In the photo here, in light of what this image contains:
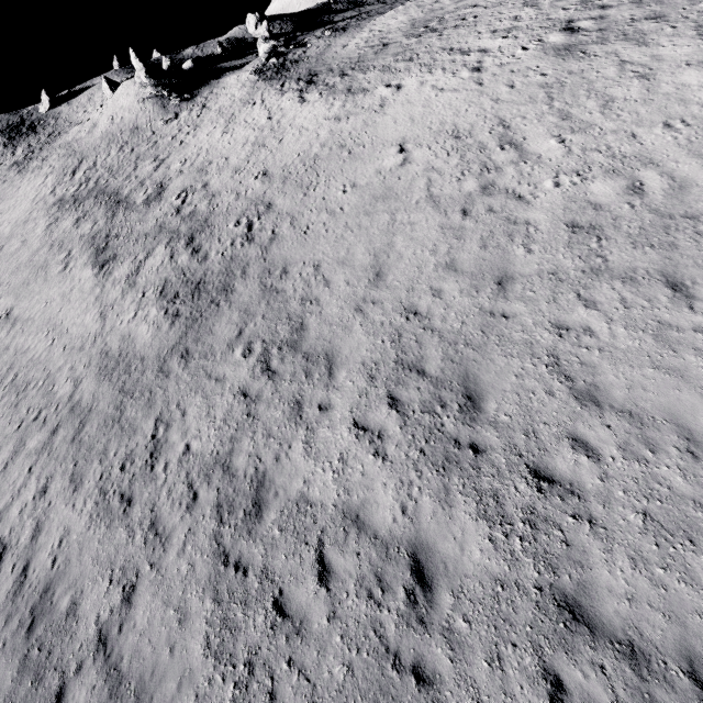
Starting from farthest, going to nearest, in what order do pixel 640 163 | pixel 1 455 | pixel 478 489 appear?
pixel 1 455, pixel 640 163, pixel 478 489

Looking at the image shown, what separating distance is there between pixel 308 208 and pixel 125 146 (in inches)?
1148

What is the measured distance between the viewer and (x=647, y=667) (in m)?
5.09

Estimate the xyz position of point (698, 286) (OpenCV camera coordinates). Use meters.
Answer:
(8.52, -1.61, 8.64)

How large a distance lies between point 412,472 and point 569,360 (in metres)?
4.71

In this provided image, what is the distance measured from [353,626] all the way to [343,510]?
2077 millimetres

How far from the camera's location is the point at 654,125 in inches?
486

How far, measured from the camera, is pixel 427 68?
71.5ft

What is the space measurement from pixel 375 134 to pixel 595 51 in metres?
10.6

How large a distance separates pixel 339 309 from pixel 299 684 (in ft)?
30.8

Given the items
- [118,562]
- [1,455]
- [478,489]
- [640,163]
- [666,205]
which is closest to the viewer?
[478,489]

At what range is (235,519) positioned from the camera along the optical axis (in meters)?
8.45

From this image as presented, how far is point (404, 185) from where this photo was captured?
15.4m

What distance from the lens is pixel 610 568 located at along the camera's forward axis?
5.91 metres

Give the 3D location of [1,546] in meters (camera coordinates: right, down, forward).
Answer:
(-9.90, 5.52, 9.95)

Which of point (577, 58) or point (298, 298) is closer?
point (298, 298)

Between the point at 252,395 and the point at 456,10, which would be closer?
the point at 252,395

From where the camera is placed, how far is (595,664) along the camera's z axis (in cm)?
525

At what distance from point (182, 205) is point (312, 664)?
22.8 metres

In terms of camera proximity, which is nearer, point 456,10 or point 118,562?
point 118,562

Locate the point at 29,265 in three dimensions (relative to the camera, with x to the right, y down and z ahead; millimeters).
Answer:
(-21353, -5711, 23281)

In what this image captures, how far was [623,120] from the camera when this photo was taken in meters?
13.1

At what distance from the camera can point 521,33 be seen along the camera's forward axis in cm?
1991
